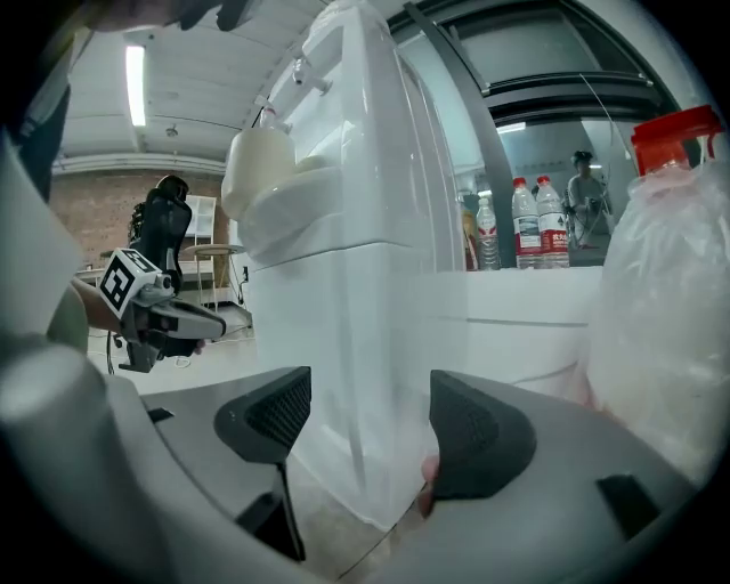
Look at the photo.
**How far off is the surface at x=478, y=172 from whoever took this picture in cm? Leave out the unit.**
51.8

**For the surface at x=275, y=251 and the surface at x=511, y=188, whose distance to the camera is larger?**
surface at x=511, y=188

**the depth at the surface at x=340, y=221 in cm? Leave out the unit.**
10.4

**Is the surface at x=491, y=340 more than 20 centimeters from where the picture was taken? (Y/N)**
Y.

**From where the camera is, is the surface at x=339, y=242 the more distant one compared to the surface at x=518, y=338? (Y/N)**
N.

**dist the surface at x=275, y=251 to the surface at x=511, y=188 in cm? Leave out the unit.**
63.0

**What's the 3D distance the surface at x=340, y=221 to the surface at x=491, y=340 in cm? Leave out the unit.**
33.5

